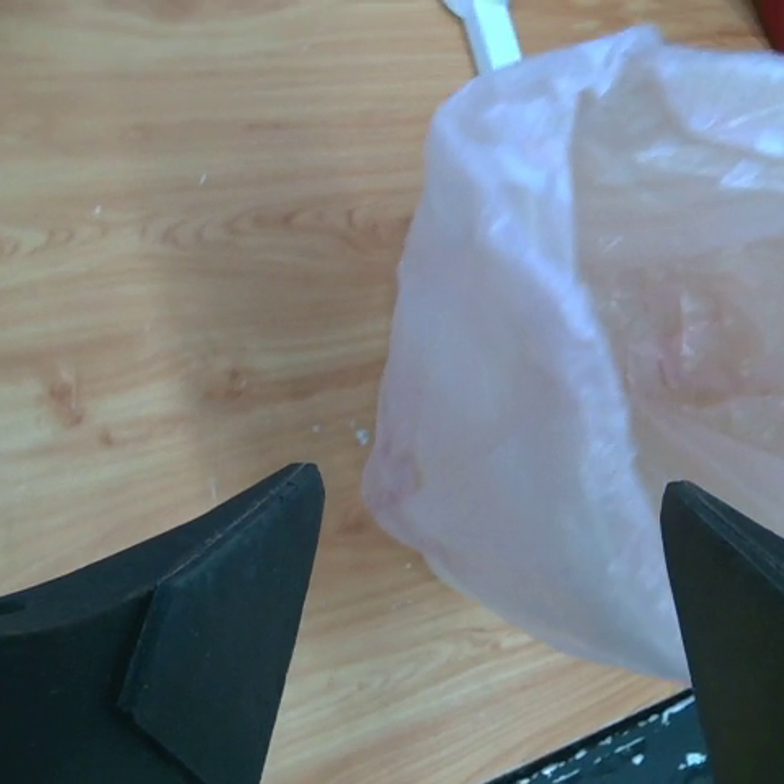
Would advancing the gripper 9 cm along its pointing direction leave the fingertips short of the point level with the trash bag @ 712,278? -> yes
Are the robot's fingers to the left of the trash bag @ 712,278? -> yes
